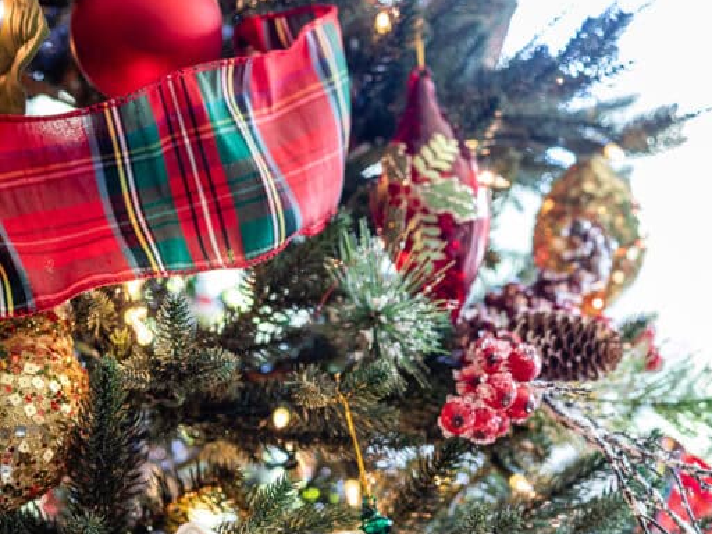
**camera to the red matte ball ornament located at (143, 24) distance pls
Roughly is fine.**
About 80cm

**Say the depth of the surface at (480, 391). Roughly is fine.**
About 82cm

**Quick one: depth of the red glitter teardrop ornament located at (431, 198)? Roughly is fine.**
About 87cm

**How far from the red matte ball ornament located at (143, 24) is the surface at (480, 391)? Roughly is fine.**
About 27cm

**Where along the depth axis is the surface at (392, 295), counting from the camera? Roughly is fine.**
About 79cm

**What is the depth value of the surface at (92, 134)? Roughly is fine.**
About 71cm

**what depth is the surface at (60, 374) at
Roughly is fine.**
About 75cm

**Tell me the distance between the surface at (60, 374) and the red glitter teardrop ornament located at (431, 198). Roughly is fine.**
About 24cm

